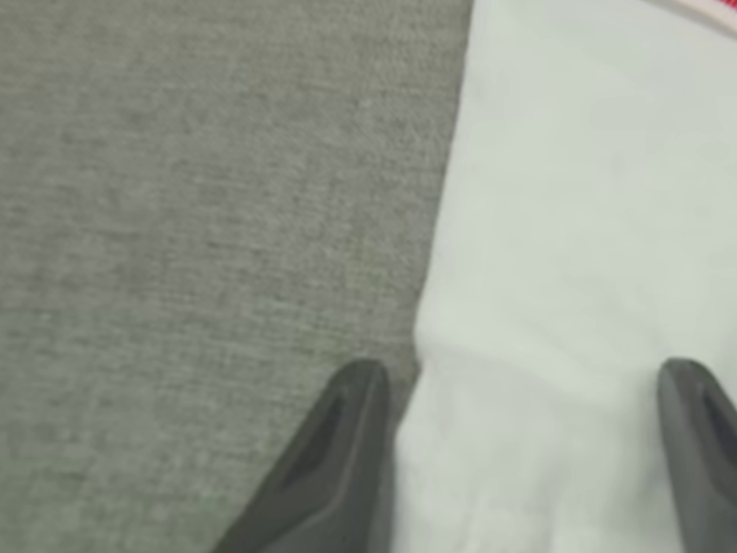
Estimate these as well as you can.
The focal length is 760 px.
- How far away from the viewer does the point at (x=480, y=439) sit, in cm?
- Close to 9 cm.
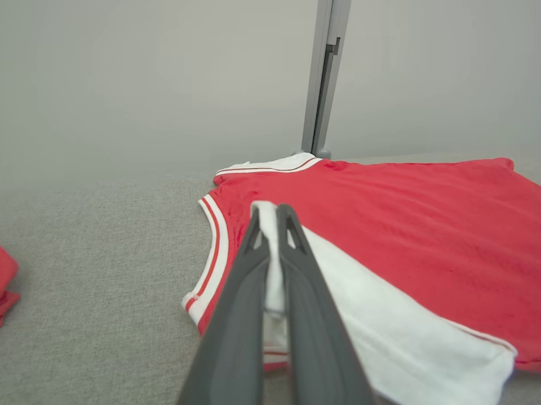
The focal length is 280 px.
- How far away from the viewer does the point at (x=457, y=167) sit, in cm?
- Close to 38 cm.
